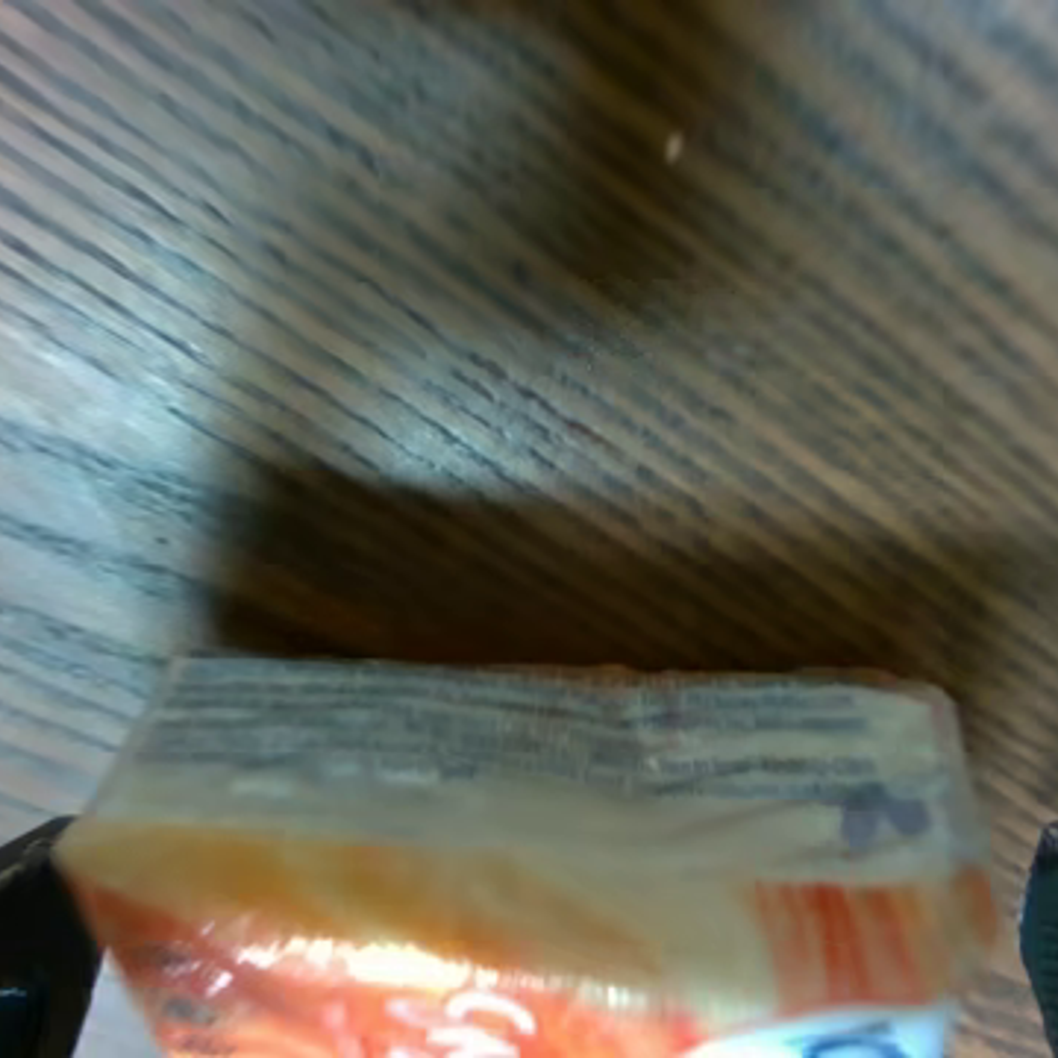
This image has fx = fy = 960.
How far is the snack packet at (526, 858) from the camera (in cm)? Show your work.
Actual size ≈ 7.3 cm
Endpoints: (60, 858), (983, 858)
Apparent size = 983 − 60 = 923 px
Depth = focal length × actual size / apparent size = 960 × 7.3 / 923 = 7.6 cm
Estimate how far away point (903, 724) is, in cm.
8.4
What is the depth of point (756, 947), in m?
0.070
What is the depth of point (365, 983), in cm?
7.5
